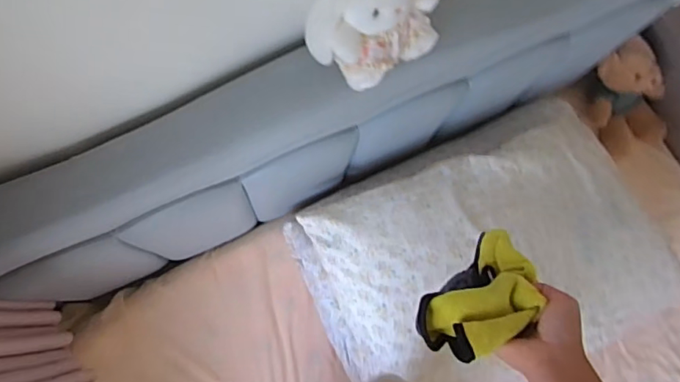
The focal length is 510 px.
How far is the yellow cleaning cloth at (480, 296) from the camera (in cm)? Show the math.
Opposite edges: (522, 254), (431, 351)
True span ≈ 13.7 cm
Apparent span = sqrt((522 - 431)^2 + (351 - 254)^2) = 133 px
Distance = focal length * true span / apparent span = 510 * 13.7 / 133 = 52.5 cm
